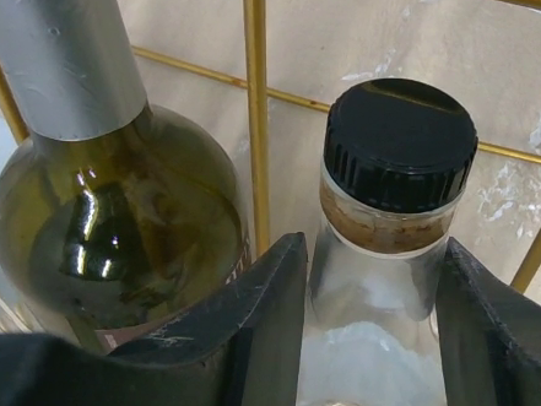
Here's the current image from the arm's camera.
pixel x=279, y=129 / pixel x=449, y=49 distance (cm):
11
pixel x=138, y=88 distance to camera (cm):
14
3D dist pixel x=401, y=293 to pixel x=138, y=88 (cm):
8
